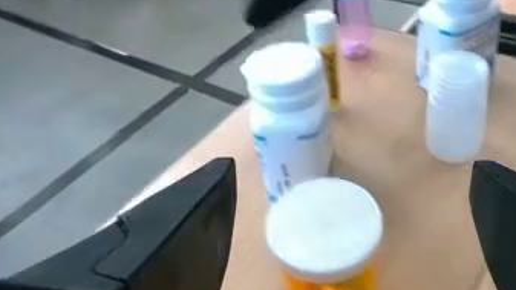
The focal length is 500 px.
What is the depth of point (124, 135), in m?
1.943
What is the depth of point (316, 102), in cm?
26.1
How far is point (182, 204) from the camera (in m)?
0.080
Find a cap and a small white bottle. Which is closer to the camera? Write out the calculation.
Cap: pixel (323, 224), depth ≈ 19.1 cm
Small white bottle: pixel (460, 68), depth ≈ 27.4 cm
Compare the depths: 19.1 < 27.4
Closer: cap
